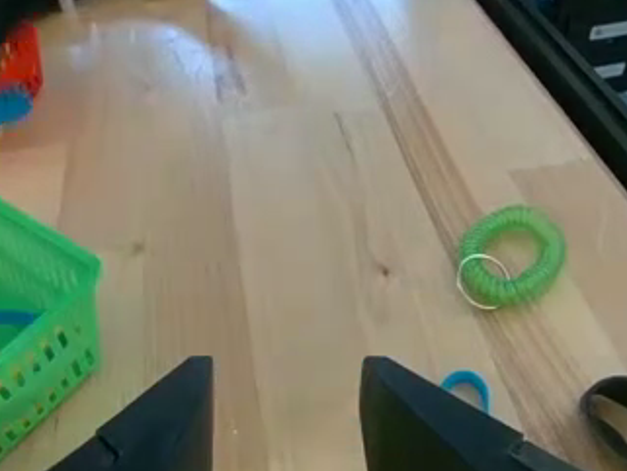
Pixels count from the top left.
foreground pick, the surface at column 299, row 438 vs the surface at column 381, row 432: The surface at column 381, row 432
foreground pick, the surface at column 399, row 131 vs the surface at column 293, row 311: The surface at column 293, row 311
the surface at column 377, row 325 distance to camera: 278 mm
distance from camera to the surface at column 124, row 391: 255 mm
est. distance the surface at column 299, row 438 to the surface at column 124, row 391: 77 mm
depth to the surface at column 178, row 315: 284 mm
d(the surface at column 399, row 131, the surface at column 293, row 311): 141 mm
